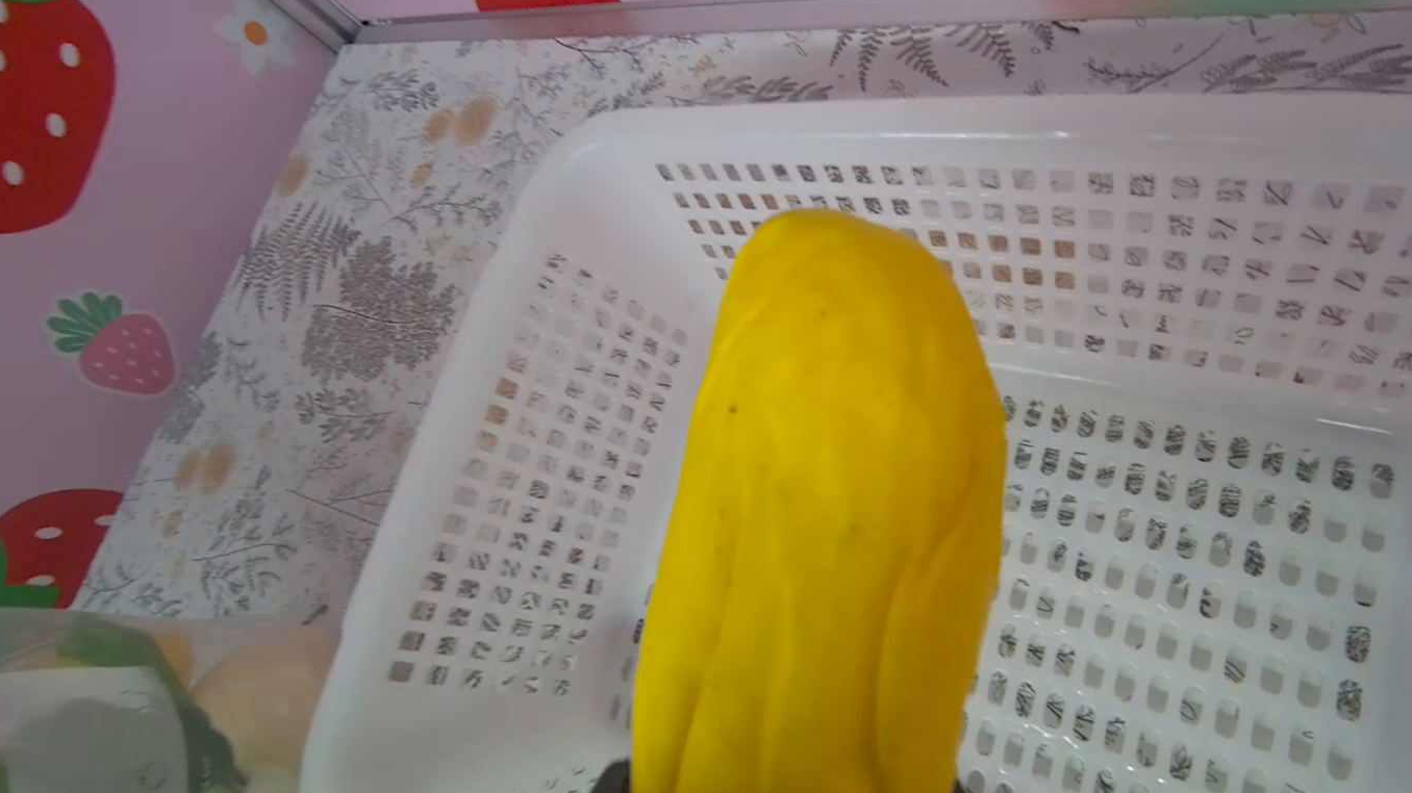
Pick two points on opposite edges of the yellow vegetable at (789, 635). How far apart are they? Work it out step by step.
Physical size ≈ 3.8 cm
Opposite edges: (647, 616), (976, 661)
Size in the image = √((976 - 647)² + (661 - 616)²) = 332 px
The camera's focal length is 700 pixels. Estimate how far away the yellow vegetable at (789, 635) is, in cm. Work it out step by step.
Distance = focal length × physical size / size in the image = 700 × 3.8 / 332 = 8.0 cm
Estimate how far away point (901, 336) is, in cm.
8.5
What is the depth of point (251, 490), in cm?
49.0
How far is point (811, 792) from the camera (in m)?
0.071
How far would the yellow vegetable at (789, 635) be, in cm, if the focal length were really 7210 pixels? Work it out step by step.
Distance = focal length × physical size / size in the image = 7210 × 3.8 / 332 = 82.5 cm
